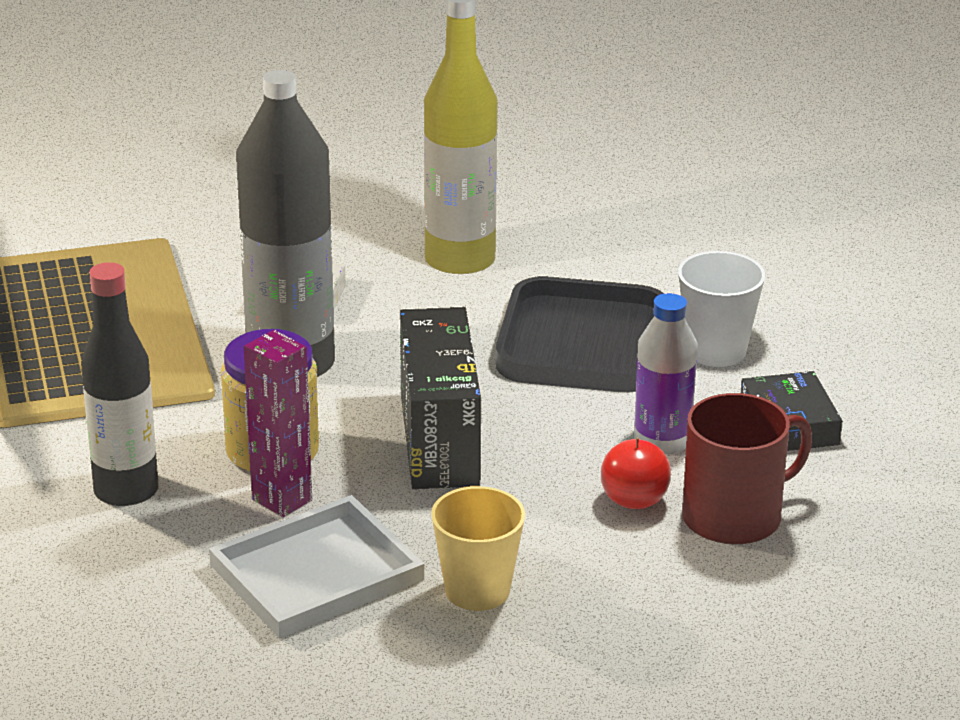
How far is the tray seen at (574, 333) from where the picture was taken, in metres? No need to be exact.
2.5 metres
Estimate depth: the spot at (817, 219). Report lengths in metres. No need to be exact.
2.7 metres
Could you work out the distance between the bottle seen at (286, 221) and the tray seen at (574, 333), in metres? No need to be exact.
0.3 metres
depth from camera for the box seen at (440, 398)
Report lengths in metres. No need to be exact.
2.2 metres
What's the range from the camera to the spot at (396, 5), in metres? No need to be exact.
3.1 metres
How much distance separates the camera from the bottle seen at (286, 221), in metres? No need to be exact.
2.3 metres
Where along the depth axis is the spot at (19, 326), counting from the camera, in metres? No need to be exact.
2.4 metres
